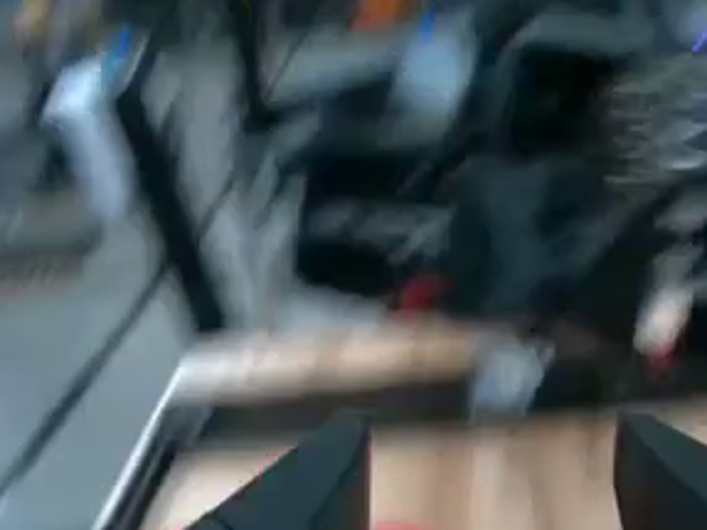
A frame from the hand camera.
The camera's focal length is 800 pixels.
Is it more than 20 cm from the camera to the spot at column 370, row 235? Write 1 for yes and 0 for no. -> 1
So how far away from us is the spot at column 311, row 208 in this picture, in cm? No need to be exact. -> Looking through the camera, the spot at column 311, row 208 is about 31 cm away.
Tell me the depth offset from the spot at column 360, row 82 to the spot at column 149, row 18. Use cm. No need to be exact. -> The spot at column 149, row 18 is more remote from the camera than the spot at column 360, row 82 by 368 cm.
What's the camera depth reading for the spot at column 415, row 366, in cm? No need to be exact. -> From where the picture was taken, the spot at column 415, row 366 is about 76 cm away.
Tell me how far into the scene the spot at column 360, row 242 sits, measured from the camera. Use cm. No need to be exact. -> In camera coordinates, the spot at column 360, row 242 has a depth of 29 cm.
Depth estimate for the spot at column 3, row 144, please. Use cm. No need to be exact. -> The distance from the camera to the spot at column 3, row 144 is 460 cm.
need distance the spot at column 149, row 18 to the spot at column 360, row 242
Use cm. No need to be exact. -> The distance of the spot at column 149, row 18 from the spot at column 360, row 242 is about 485 cm.
